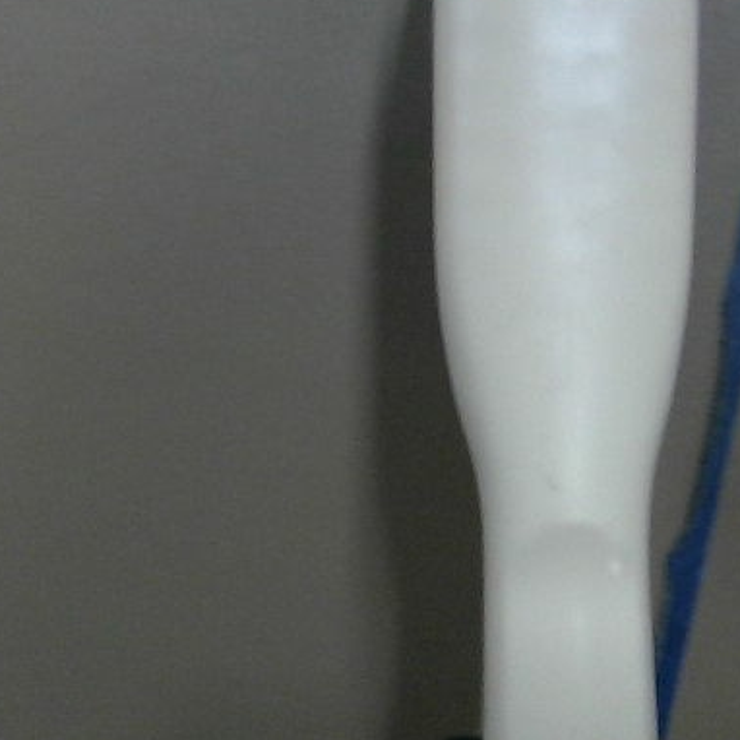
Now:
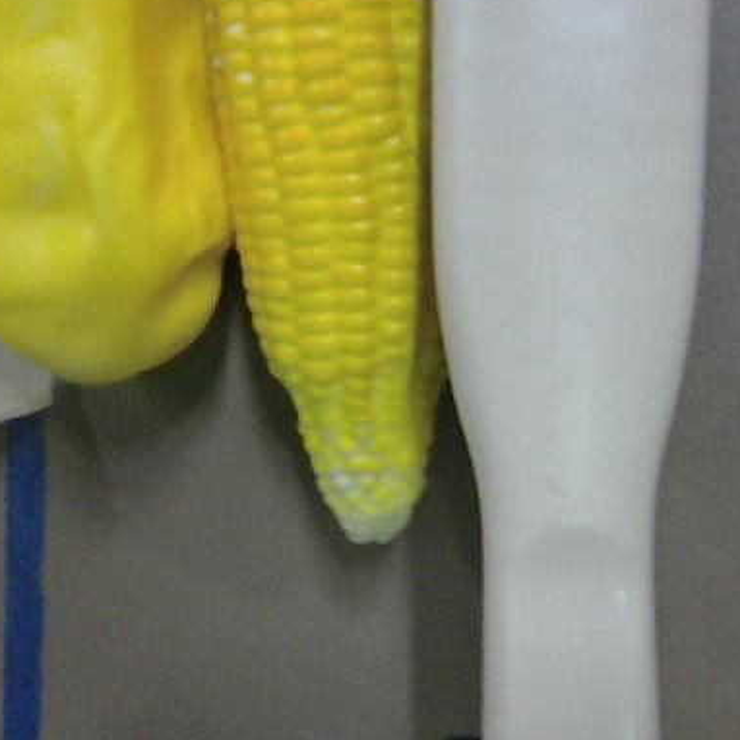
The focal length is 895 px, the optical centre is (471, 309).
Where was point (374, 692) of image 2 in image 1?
out of view
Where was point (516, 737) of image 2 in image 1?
moved
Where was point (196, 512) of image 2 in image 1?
out of view
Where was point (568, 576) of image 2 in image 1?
moved
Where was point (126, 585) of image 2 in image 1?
out of view
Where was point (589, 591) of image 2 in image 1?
moved
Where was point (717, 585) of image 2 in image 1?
out of view
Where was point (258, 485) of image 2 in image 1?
out of view
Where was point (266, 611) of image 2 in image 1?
out of view
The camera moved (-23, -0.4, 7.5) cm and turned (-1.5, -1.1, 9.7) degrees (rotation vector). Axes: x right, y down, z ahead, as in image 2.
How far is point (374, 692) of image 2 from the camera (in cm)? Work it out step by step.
Match in image 1: out of view, so can't triangulate
Depth by eye ≈ 19.5 cm
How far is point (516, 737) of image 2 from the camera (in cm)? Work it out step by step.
Match in image 1: it moved, so can't triangulate
Depth by eye ≈ 11.8 cm
